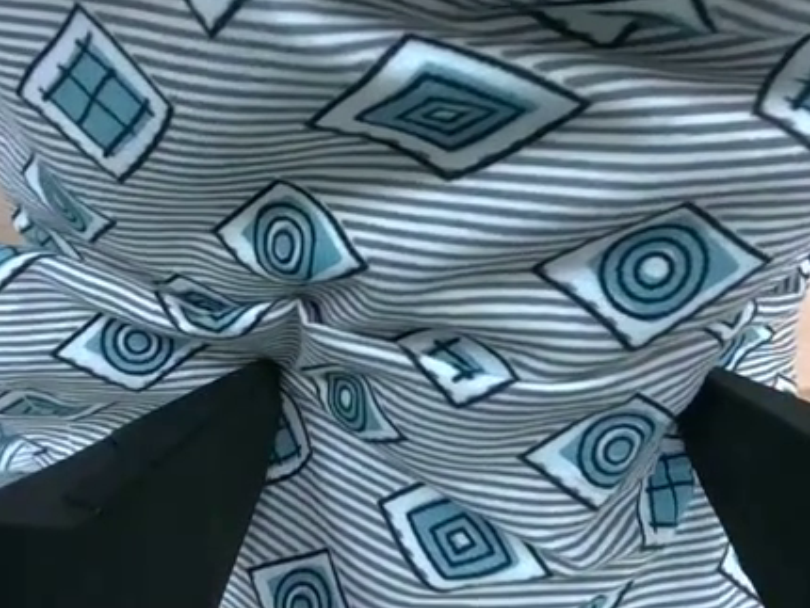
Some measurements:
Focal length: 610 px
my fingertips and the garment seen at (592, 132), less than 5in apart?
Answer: yes
